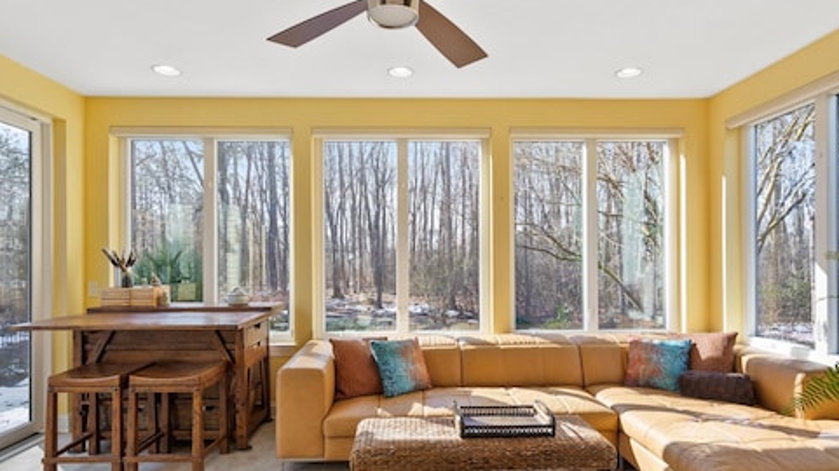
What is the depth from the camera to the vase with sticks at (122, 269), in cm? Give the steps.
Edges: (125, 251), (125, 288)
Actual span across the line of sight ~ 27.6 cm
Span in pixels = 288 - 251 = 37 px
Focal length ~ 490 px
Depth = focal length * actual span / span in pixels = 490 * 27.6 / 37 = 365.5 cm
